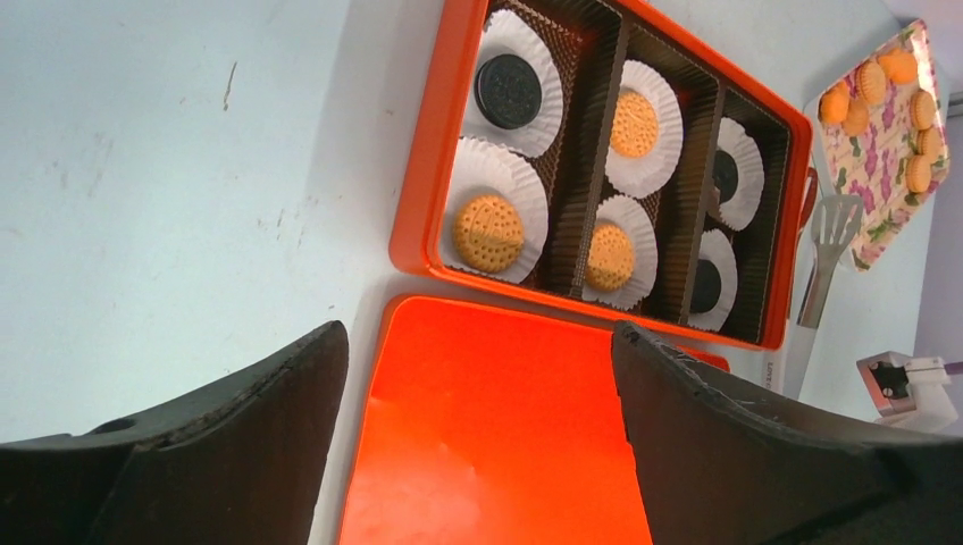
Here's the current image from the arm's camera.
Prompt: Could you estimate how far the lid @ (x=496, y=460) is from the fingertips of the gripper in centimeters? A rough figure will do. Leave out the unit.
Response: 21

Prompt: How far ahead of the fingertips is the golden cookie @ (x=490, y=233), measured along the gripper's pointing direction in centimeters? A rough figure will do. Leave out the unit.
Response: 13

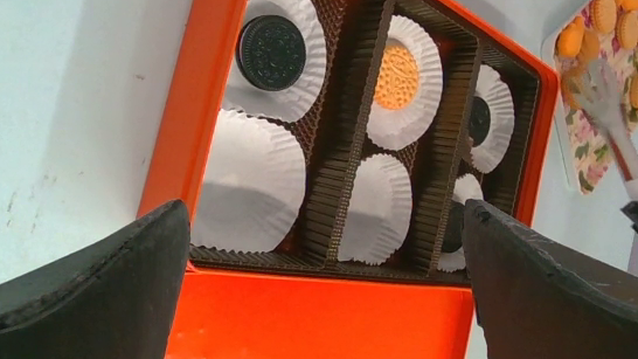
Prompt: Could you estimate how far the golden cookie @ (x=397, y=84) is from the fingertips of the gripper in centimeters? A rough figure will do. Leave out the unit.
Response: 24

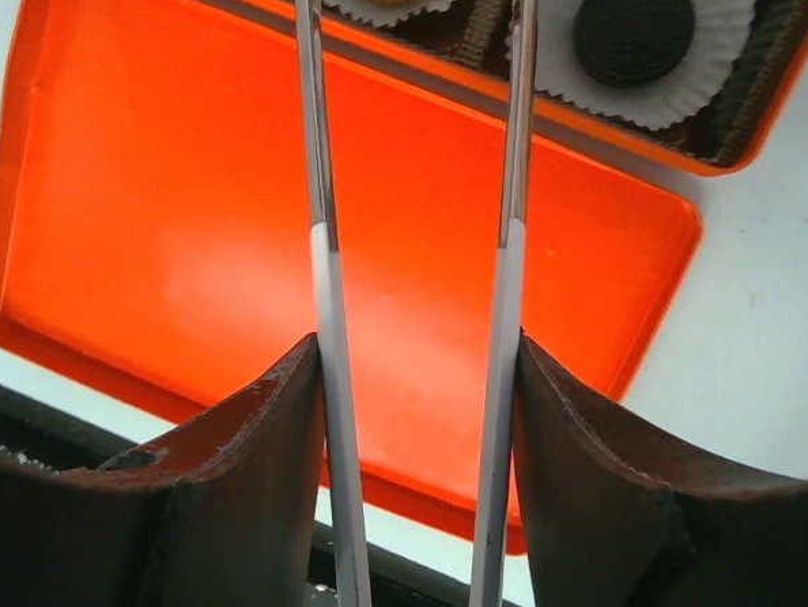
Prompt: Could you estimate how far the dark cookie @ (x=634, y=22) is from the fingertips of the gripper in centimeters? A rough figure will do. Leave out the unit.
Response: 17

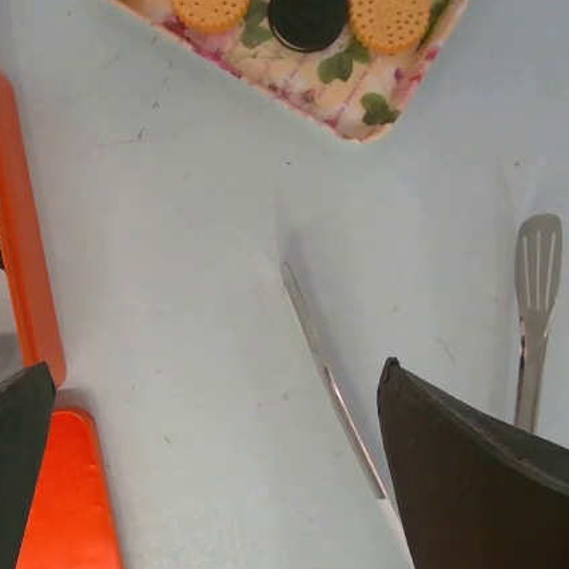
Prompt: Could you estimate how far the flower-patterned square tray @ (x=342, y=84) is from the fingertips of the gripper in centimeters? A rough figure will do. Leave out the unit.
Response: 26

